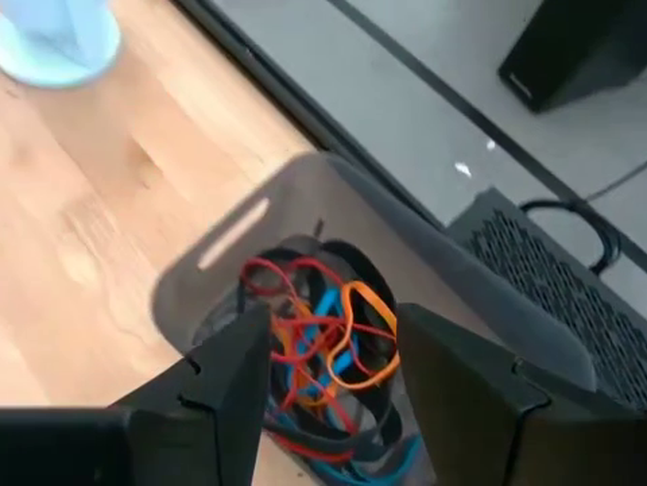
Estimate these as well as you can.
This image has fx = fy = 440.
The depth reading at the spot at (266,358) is 3.6 inches.
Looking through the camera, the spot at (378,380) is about 9.9 inches away.
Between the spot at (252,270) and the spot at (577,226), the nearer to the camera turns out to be the spot at (252,270).
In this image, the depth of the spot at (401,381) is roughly 10.2 inches.
